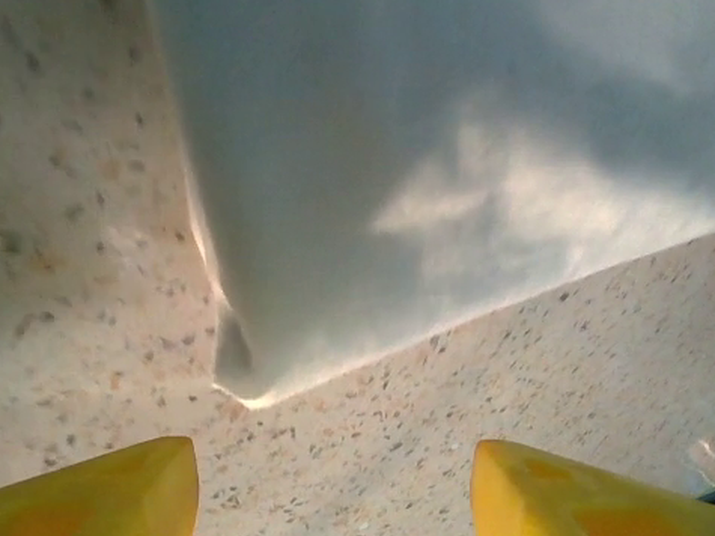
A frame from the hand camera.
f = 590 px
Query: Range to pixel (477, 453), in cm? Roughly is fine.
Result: 9 centimetres.
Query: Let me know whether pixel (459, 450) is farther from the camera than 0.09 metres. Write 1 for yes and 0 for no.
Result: 1
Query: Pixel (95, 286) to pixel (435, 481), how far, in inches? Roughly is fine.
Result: 6 inches.
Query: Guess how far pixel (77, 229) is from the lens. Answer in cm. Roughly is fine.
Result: 9 centimetres.
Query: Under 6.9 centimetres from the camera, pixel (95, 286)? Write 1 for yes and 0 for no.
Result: 0
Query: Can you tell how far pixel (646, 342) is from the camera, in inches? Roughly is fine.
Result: 9 inches.
